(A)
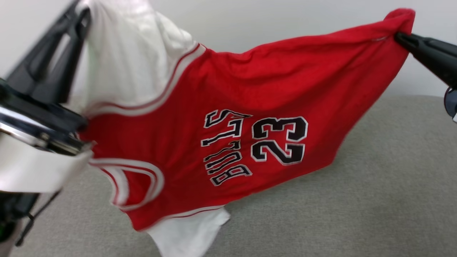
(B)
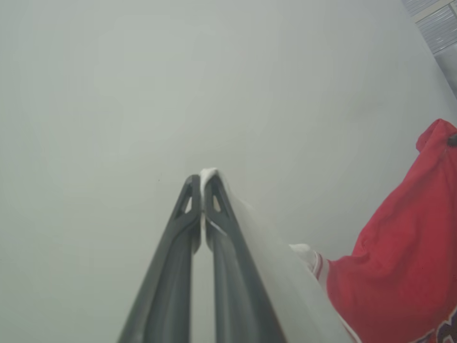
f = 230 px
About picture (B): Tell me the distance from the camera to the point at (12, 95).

It's roughly 54.5 centimetres from the lens.

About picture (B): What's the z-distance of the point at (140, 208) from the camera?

57.8 centimetres, roughly.

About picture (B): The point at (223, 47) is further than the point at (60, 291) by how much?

Roughly 14.2 centimetres farther from the camera.

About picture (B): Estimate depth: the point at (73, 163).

Roughly 56.5 centimetres from the viewpoint.

